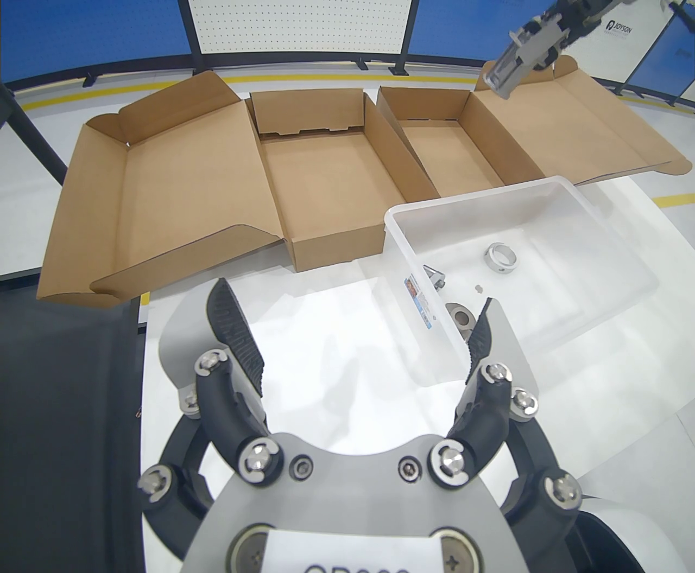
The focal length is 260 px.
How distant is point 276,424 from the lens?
0.851 feet

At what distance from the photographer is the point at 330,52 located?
155.4cm

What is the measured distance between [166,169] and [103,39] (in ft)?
5.40

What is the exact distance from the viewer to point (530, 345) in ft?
1.07

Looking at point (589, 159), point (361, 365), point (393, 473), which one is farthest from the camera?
point (589, 159)

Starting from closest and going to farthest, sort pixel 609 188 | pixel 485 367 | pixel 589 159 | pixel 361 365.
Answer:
pixel 485 367 < pixel 361 365 < pixel 589 159 < pixel 609 188

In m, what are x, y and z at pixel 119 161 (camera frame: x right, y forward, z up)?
(-0.357, 0.393, 0.203)

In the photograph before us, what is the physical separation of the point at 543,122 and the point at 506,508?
0.63m

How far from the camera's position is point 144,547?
20.6cm

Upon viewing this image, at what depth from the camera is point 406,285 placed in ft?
0.93

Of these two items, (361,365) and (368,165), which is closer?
(361,365)

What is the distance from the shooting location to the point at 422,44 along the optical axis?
1.65m

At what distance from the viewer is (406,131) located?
0.52m

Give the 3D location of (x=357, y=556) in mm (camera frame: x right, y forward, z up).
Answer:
(3, 46, -50)

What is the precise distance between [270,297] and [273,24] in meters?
1.83

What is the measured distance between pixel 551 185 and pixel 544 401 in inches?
11.66

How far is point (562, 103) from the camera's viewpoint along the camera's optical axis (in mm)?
478

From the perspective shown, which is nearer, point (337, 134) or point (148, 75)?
point (337, 134)

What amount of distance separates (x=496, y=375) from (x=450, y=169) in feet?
1.63

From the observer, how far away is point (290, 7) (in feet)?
4.30

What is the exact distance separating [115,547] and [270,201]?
14.76 inches

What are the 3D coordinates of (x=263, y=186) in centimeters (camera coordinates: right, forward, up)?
(-10.1, 32.5, 12.9)

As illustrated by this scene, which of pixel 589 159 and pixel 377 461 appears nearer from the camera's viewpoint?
pixel 377 461
